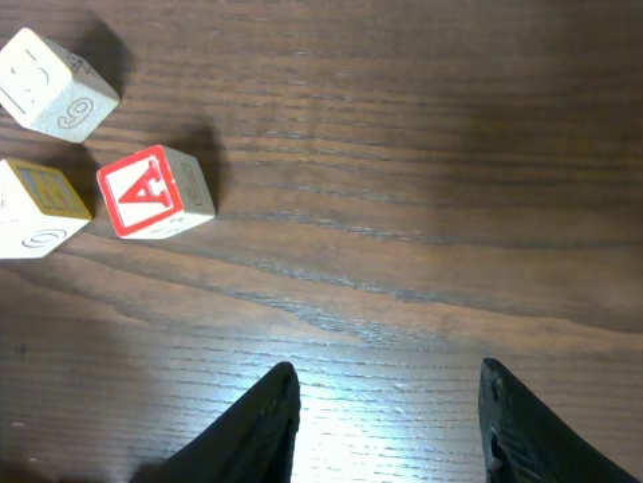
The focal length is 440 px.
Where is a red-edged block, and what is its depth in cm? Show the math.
Pixel: (150, 183)
Edge pixels: (108, 208), (202, 177)
Apparent size = √((202 - 108)² + (208 - 177)²) = 99 px
Real size ≈ 3.9 cm
Depth = focal length × real size / apparent size = 440 × 3.9 / 99 = 17.3 cm
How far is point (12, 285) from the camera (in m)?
0.20
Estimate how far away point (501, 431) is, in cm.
7.8
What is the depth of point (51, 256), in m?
0.20
